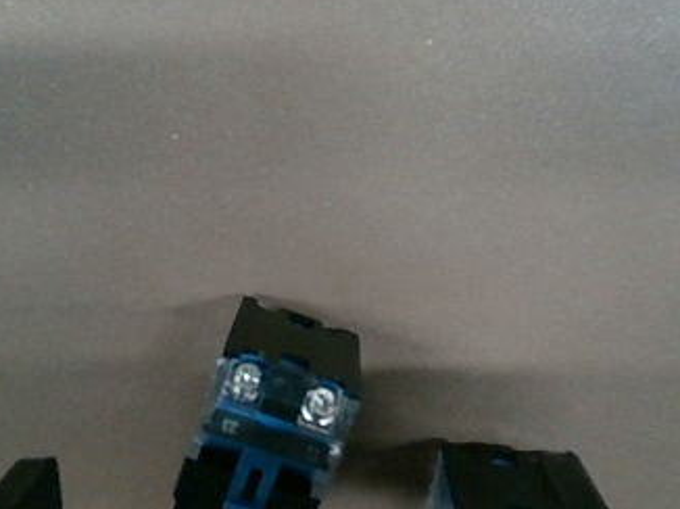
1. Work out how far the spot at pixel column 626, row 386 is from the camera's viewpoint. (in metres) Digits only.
0.195
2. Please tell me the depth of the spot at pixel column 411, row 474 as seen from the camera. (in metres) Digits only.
0.201
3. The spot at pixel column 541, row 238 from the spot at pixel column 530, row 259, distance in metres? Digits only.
0.005
